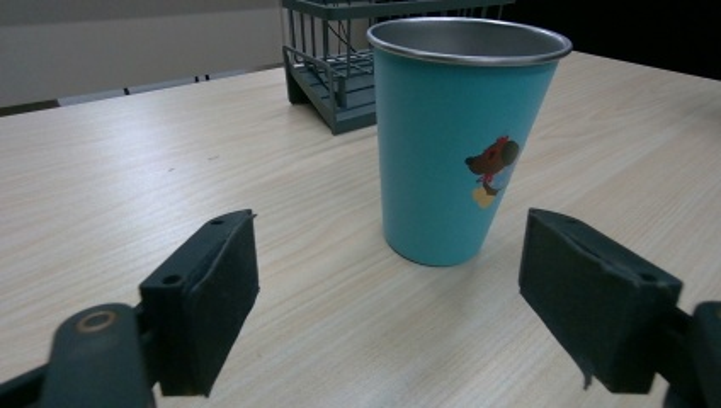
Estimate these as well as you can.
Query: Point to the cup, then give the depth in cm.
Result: [465, 141], 15.1cm
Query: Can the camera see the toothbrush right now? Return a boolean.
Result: False
